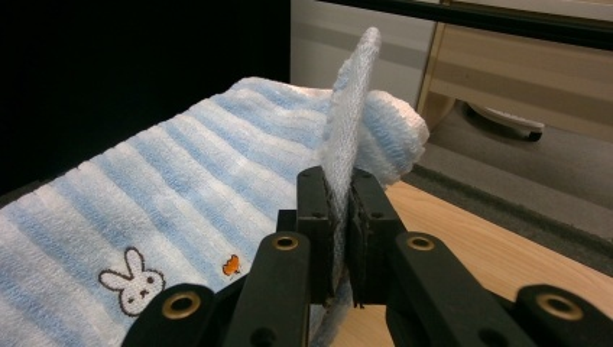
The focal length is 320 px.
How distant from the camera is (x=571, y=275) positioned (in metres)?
0.348

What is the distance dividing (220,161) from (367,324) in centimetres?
23.4

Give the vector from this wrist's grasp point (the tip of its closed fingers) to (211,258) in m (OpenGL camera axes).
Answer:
(-0.046, -0.027, -0.011)

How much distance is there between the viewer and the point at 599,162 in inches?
56.26

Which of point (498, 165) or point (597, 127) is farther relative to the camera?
point (498, 165)

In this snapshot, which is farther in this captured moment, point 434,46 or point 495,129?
point 495,129

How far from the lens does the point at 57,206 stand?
12.2 centimetres

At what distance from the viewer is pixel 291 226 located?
0.086 meters

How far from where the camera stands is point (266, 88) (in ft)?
0.621

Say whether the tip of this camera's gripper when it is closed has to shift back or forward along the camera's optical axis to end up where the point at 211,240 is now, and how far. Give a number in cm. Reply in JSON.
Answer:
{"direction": "forward", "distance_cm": 1.8}

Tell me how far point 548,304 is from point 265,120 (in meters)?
0.153

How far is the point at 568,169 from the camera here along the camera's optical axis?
54.62 inches

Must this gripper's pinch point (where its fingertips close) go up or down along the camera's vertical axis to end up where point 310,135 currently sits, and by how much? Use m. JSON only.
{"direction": "up", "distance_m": 0.026}

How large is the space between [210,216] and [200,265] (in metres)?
0.026

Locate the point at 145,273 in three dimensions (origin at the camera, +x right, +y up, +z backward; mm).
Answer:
(-62, -39, -121)

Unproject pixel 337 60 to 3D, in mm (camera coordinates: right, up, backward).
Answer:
(150, 536, -1489)

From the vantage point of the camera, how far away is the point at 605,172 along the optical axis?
1376 millimetres

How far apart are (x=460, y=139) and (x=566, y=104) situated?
1.747 feet

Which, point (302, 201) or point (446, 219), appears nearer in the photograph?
point (302, 201)

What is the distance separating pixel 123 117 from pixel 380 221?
4.952 feet

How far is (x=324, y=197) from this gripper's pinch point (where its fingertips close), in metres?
0.025

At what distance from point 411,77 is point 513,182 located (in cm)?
62.8

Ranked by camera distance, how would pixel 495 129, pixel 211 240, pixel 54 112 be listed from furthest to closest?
pixel 495 129
pixel 54 112
pixel 211 240

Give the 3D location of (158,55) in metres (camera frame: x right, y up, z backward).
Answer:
(-0.616, 0.491, -1.305)

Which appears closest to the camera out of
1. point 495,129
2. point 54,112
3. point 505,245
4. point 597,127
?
point 505,245

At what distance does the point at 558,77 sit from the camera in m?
1.035

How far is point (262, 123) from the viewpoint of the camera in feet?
0.592
